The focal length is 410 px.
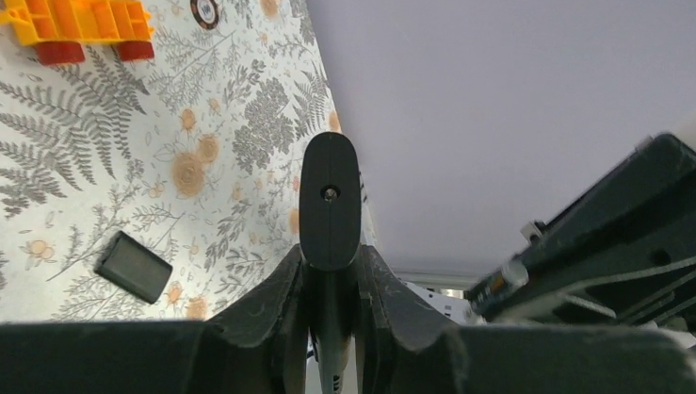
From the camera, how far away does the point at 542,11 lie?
57.6 cm

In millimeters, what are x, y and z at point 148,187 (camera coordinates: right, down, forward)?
(-182, -9, 364)

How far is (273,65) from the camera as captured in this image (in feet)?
1.83

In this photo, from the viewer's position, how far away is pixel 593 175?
691 millimetres

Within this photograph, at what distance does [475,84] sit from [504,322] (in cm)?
55.5

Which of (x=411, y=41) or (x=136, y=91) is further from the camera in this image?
(x=411, y=41)

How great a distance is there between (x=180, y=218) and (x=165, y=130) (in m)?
0.09

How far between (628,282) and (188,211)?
0.37 meters

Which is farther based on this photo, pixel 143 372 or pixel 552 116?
pixel 552 116

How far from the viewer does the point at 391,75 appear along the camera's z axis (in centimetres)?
70.2

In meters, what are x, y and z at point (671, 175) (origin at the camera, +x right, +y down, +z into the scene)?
(0.150, -0.010, 0.188)

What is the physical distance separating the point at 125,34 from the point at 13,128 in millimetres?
111

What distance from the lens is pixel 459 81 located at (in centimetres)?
67.2

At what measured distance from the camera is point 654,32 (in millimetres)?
545

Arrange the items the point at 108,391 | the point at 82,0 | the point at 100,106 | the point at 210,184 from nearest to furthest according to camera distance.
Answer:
the point at 108,391 < the point at 82,0 < the point at 100,106 < the point at 210,184

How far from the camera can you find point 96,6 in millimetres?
300

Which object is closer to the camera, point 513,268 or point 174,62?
point 513,268

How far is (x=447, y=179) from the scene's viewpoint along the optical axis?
2.585ft

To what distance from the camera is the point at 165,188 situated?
1.253 feet

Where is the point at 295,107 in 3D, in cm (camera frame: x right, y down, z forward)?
(-8.0, -13.4, 61.0)

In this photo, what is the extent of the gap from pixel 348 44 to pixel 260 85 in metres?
0.23

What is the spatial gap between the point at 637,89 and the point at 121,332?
0.73 metres

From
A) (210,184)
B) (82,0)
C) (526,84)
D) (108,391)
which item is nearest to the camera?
(108,391)
